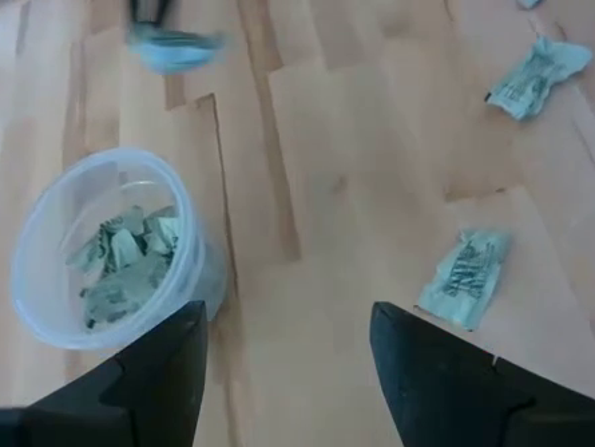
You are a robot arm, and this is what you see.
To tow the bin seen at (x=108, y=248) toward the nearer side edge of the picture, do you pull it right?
no
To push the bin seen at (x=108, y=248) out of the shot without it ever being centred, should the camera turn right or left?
right
